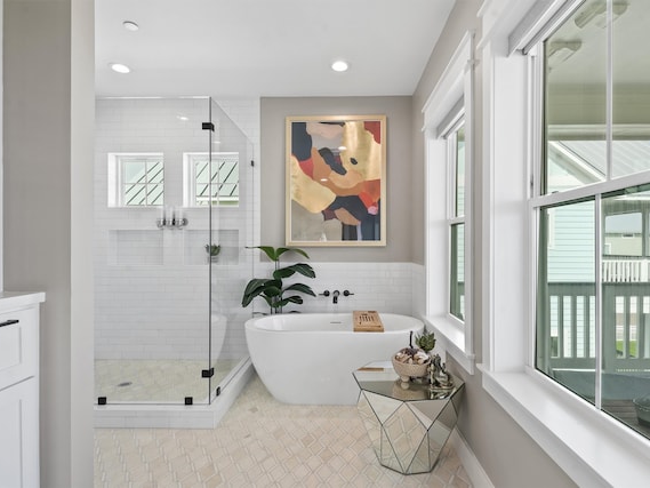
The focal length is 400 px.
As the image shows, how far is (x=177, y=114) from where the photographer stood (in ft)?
9.18

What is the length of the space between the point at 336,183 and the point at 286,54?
121 cm

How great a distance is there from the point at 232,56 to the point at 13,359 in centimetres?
241

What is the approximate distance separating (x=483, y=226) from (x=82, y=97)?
170cm

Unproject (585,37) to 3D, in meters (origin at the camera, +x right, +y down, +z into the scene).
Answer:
(0.86, -0.68, 1.29)

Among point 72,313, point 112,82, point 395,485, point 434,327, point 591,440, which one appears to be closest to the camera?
point 591,440

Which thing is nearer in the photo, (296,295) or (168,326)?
(168,326)

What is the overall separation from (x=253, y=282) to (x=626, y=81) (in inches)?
117

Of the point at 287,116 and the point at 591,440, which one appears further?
the point at 287,116

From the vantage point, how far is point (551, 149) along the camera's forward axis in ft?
4.96

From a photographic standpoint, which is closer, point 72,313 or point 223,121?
point 72,313

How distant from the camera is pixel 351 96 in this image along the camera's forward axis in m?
3.74

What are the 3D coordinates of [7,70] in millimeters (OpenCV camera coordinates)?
(-1171, -641, 1526)

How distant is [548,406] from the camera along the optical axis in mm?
1316

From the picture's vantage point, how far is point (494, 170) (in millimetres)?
1660

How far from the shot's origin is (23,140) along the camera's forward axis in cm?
153

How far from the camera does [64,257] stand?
1520 mm

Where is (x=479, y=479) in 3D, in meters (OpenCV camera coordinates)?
(0.70, 1.07, 1.80)

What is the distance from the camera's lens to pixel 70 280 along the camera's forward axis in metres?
1.52

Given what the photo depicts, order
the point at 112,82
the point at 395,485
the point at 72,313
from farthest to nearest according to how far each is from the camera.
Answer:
the point at 112,82
the point at 395,485
the point at 72,313

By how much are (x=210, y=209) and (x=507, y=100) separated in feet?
6.71

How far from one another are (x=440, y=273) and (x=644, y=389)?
2.01 m

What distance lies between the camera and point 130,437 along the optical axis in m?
2.42
